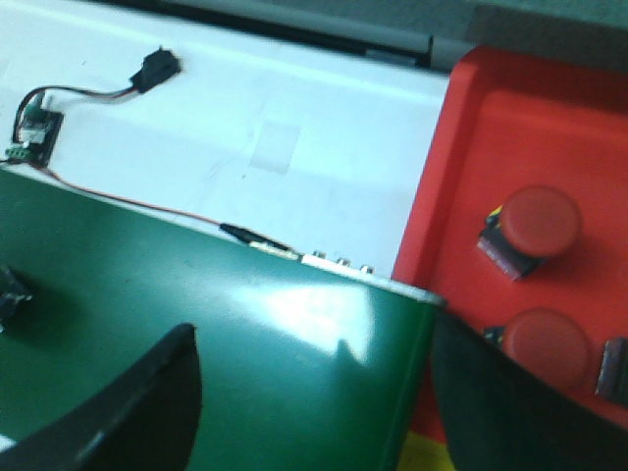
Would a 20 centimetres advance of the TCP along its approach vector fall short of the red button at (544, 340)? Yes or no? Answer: no
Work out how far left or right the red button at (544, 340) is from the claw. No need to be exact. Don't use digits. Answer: right eleven centimetres
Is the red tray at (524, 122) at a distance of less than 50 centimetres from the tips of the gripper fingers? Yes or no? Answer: yes
